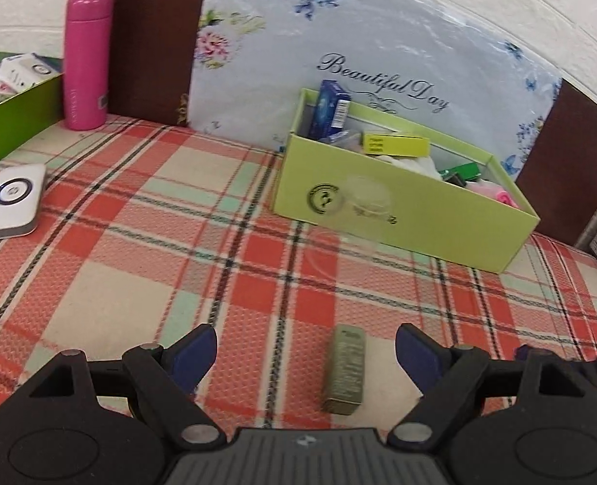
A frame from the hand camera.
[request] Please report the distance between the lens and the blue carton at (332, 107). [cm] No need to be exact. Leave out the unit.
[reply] 38
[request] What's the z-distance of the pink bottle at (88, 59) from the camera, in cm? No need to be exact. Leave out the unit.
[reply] 35
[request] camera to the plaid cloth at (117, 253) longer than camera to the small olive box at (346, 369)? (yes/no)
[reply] Yes.
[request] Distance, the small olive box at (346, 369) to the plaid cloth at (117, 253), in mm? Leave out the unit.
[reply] 200
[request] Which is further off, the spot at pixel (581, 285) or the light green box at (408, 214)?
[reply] spot at pixel (581, 285)
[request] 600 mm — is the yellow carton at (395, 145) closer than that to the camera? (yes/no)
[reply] Yes.
